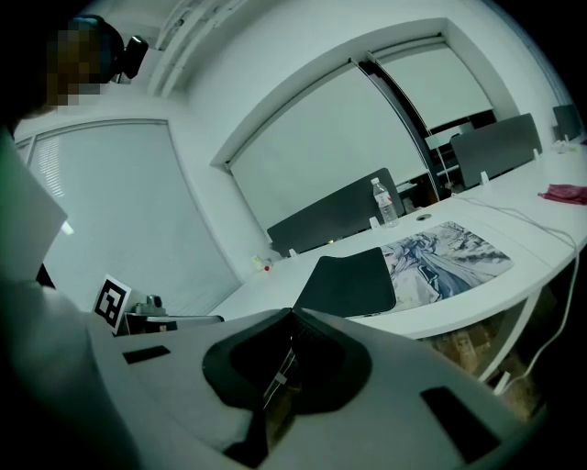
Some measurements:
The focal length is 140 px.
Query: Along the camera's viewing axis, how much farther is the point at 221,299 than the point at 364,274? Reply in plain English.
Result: 434 mm behind.
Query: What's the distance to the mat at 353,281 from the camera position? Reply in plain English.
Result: Estimated at 364 mm.
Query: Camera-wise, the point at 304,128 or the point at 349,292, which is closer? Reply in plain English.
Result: Looks like the point at 349,292.
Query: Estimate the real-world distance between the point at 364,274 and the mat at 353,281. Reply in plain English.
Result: The distance is about 37 mm.
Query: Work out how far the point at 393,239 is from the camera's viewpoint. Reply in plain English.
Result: It's about 451 mm away.
